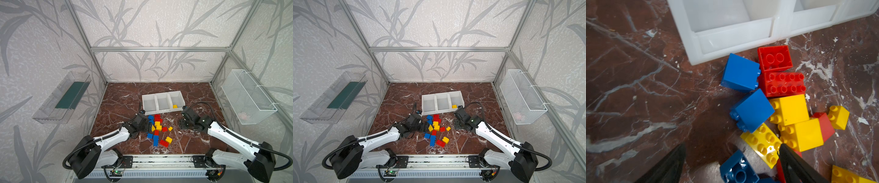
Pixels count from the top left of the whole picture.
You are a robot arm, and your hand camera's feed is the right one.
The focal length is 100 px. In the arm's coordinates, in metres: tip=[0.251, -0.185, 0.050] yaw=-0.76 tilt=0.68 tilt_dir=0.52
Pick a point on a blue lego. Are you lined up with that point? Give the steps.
Blue lego: at (738, 170)
Spot straight below the gripper: (723, 138)
Error right in the image ~ 0.014 m
Error up in the image ~ -0.028 m
Image right, in the arm's axes = (cos(yaw), sin(yaw)) = (cos(-0.76), sin(-0.76)) = (0.725, -0.689)
Image up, in the arm's axes = (-sin(yaw), cos(yaw)) = (0.689, 0.725)
Move = error right * image right + error up * image up = 0.014 * (0.725, -0.689) + (-0.028) * (0.689, 0.725) = (-0.009, -0.030) m
Goal = tip + move = (0.251, -0.185) + (-0.009, -0.030) = (0.242, -0.215) m
Length of the move = sqrt((-0.009)**2 + (-0.030)**2) = 0.031 m
Lined up (within 0.02 m)? 0.031 >= 0.02, so no
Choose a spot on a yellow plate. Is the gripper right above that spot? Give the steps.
Yellow plate: at (761, 143)
Spot straight below the gripper: (723, 138)
Error right in the image ~ 0.045 m
Error up in the image ~ -0.004 m
Image right, in the arm's axes = (cos(yaw), sin(yaw)) = (cos(-0.76), sin(-0.76)) = (0.725, -0.689)
Image up, in the arm's axes = (-sin(yaw), cos(yaw)) = (0.689, 0.725)
Move = error right * image right + error up * image up = 0.045 * (0.725, -0.689) + (-0.004) * (0.689, 0.725) = (0.030, -0.034) m
Goal = tip + move = (0.251, -0.185) + (0.030, -0.034) = (0.281, -0.219) m
Length of the move = sqrt(0.030**2 + (-0.034)**2) = 0.045 m
Lined up (within 0.02 m)? 0.045 >= 0.02, so no
